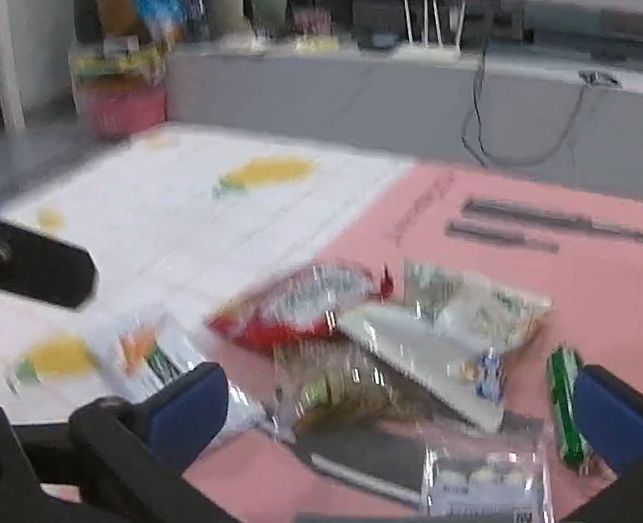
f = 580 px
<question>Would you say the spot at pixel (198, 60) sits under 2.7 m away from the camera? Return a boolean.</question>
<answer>true</answer>
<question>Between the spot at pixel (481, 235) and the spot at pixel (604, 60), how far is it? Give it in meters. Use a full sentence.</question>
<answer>From the spot at pixel (604, 60) to the spot at pixel (481, 235) it is 1.39 m.</answer>
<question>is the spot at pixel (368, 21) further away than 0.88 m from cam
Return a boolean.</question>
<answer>true</answer>
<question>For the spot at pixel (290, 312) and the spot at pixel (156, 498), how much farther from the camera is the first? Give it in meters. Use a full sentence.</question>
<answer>From the camera, the spot at pixel (290, 312) is more distant than the spot at pixel (156, 498) by 0.28 m.</answer>
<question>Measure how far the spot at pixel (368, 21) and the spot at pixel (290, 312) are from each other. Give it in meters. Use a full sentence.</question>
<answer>The distance separating the spot at pixel (368, 21) and the spot at pixel (290, 312) is roughly 1.67 m.</answer>
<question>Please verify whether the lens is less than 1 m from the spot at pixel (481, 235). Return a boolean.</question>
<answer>true</answer>
